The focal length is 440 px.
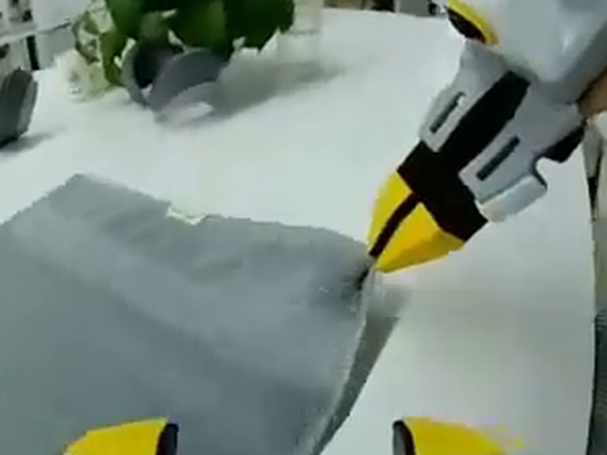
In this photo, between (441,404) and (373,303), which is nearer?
(441,404)

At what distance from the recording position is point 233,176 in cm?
39.3

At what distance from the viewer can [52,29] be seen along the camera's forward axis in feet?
8.47

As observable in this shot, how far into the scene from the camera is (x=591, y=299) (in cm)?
24.4

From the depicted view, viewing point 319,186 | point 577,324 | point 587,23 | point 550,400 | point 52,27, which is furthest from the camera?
point 52,27

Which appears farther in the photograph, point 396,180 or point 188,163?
point 188,163

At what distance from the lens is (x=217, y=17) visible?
0.50 m

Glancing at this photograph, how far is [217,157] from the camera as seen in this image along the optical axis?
426 millimetres

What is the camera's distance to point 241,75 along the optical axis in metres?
0.70

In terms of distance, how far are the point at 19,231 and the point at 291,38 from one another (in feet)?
1.73

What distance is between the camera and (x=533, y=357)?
0.21m

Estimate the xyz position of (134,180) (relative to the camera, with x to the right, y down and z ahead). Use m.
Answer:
(-0.161, -0.045, 0.394)

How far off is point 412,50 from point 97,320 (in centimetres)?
86.4

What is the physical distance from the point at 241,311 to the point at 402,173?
120 millimetres

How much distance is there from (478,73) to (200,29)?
42.5cm

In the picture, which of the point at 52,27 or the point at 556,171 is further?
the point at 52,27

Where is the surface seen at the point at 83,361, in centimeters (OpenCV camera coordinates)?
(-12.4, 7.5, 21.5)

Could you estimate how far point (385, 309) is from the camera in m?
0.25

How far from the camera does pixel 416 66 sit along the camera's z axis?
75.2 centimetres

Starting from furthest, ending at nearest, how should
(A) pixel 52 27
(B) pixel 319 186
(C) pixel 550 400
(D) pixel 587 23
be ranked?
(A) pixel 52 27 > (B) pixel 319 186 > (C) pixel 550 400 > (D) pixel 587 23

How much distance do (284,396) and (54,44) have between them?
133.99 inches

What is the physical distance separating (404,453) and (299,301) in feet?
0.56

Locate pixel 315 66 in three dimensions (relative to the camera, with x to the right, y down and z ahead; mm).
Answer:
(22, -283, 733)
